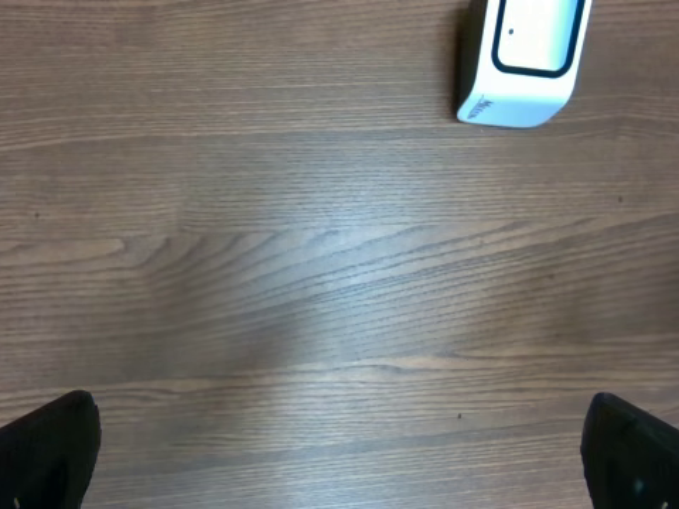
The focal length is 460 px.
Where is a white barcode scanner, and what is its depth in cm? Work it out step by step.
Location: (522, 37)
Endpoints: (462, 55), (577, 66)
Apparent size = √((577 − 462)² + (66 − 55)²) = 116 px
Physical size ≈ 9.7 cm
Depth = focal length × physical size / apparent size = 460 × 9.7 / 116 = 38.5 cm
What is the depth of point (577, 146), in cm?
45.7
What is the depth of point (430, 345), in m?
0.426
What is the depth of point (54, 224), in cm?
39.1
